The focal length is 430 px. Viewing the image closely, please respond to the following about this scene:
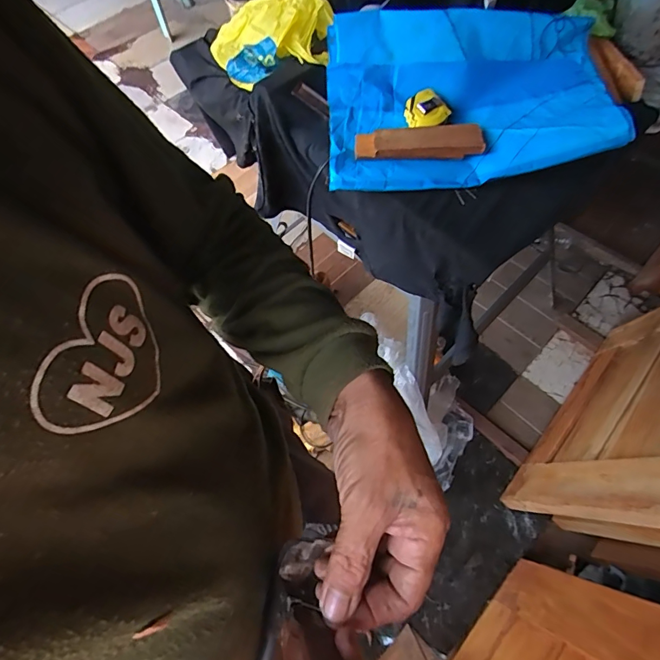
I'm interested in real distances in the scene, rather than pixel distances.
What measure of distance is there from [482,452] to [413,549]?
1120 millimetres

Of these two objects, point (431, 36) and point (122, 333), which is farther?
point (431, 36)

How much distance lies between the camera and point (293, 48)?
0.66 metres

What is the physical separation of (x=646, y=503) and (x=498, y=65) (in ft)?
2.45

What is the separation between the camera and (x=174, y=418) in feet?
0.78

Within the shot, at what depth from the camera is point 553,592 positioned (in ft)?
2.94

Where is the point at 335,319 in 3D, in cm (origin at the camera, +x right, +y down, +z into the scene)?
(0.5, -0.8, 29.5)

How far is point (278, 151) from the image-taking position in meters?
0.74

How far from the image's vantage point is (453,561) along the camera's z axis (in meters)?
1.15

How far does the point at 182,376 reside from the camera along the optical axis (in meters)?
0.25

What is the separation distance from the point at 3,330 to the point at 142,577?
0.13 meters

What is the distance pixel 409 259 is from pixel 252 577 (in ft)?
1.83

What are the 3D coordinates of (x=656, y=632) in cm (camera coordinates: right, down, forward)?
(49.4, 45.5, 63.9)

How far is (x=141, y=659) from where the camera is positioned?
0.21 meters

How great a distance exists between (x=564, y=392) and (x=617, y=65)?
0.97 meters

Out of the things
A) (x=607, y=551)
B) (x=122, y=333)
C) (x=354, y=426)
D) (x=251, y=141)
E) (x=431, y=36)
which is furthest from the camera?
(x=607, y=551)

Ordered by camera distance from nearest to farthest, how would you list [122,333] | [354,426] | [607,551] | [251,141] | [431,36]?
1. [122,333]
2. [354,426]
3. [431,36]
4. [251,141]
5. [607,551]

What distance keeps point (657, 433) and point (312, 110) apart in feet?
2.88

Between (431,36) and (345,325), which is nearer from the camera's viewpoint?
(345,325)

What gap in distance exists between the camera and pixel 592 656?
720mm

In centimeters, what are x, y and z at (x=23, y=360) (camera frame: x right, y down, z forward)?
(-11.2, 1.1, 16.5)

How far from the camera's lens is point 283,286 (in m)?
0.32

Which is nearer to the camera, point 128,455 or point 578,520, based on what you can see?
point 128,455
